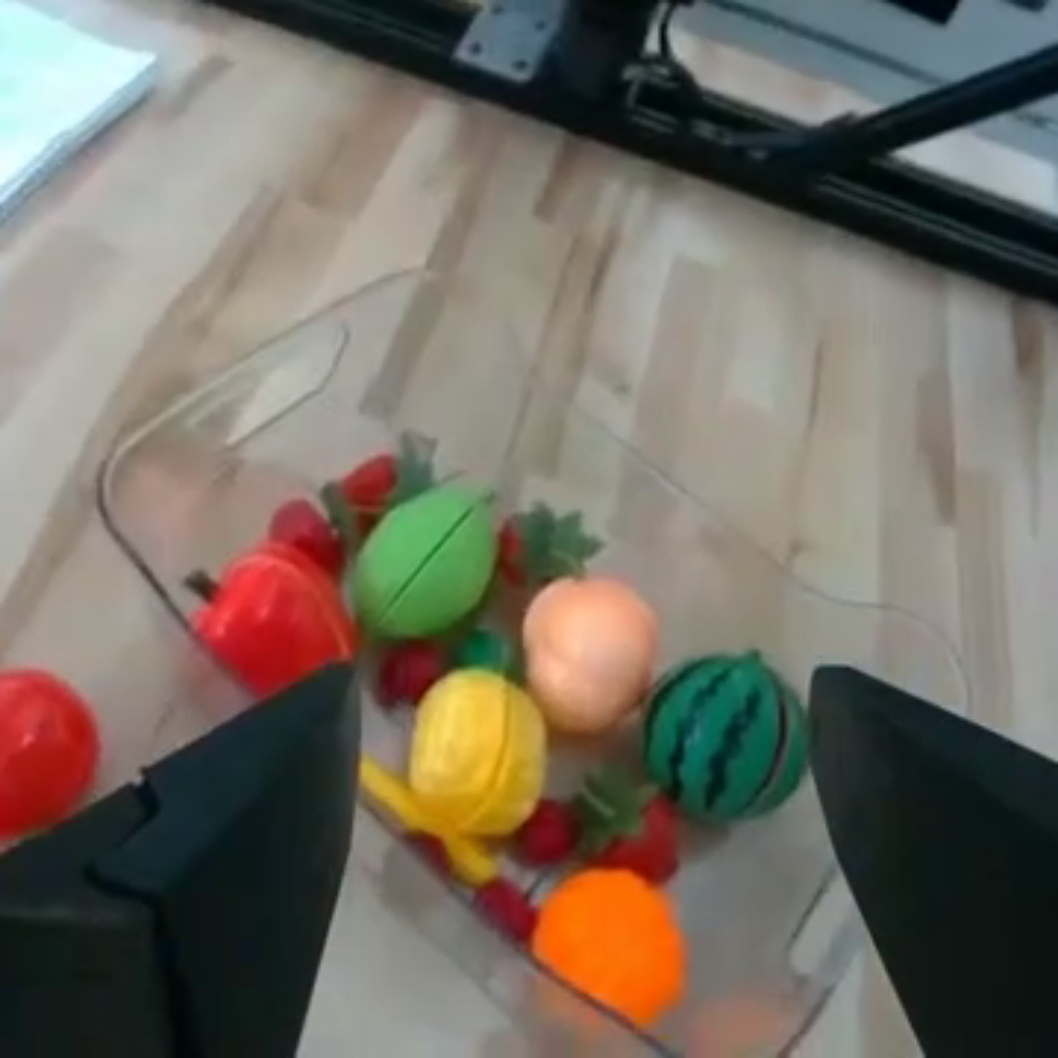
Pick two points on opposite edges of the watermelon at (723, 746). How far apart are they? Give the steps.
Real size ≈ 5.9 cm
Opposite edges: (716, 653), (730, 820)
Size in the image = √((730 - 716)² + (820 - 653)²) = 168 px
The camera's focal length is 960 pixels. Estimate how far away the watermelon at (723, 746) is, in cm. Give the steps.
Distance from the camera = focal length · real size / size in the image = 960 · 5.9 / 168 = 33.7 cm
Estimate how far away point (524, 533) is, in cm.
38.5
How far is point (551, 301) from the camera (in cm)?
52.1
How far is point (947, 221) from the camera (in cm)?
61.7
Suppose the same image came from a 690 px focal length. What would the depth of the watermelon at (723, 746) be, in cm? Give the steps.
Distance from the camera = focal length · real size / size in the image = 690 · 5.9 / 168 = 24.2 cm
